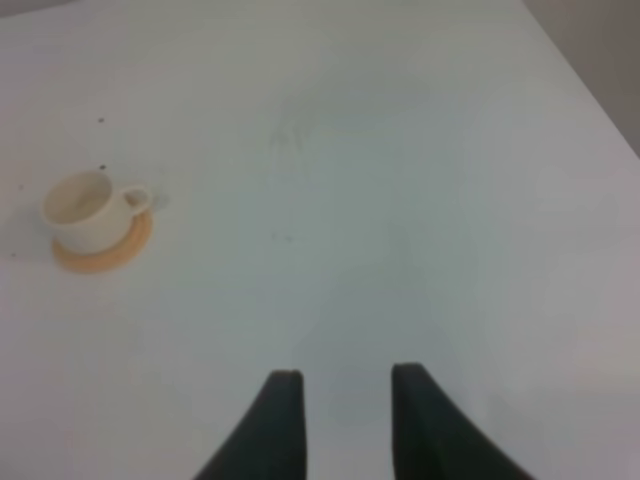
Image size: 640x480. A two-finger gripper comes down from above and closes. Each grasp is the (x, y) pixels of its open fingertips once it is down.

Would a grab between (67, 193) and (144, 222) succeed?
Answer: Yes

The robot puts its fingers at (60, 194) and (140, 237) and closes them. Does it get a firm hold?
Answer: Yes

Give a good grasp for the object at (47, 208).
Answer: [[49, 248], [155, 189]]

